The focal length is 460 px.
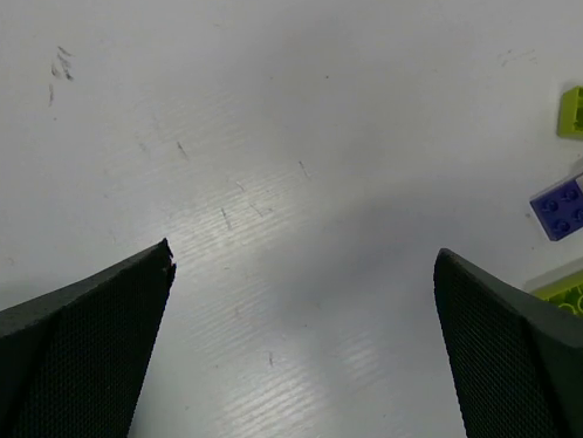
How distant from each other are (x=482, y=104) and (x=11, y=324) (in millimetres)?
312

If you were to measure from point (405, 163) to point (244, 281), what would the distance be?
14.0 centimetres

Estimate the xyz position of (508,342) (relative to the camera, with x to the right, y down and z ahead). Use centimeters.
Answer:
(4.3, 2.4, 8.9)

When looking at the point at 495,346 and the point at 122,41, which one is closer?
the point at 495,346

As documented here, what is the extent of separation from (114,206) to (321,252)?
0.149m

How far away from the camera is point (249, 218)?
324mm

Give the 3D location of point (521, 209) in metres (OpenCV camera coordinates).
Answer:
(0.163, -0.007, 0.314)

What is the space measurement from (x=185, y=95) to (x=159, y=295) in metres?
0.216

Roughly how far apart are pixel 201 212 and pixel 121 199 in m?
0.058

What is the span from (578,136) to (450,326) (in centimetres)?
24.6

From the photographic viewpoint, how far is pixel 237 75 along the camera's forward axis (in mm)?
325

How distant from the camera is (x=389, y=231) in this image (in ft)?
1.046

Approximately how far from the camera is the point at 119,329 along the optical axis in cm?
11.7

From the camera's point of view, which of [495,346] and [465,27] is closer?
[495,346]

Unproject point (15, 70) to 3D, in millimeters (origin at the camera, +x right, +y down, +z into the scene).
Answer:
(-198, -107, 334)

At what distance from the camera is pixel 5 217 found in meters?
0.334

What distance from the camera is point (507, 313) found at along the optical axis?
90 mm

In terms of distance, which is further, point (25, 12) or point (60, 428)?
point (25, 12)

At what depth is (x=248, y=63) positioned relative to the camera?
32.5 cm

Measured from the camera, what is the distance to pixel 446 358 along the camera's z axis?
31.6 cm

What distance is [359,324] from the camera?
0.320 m
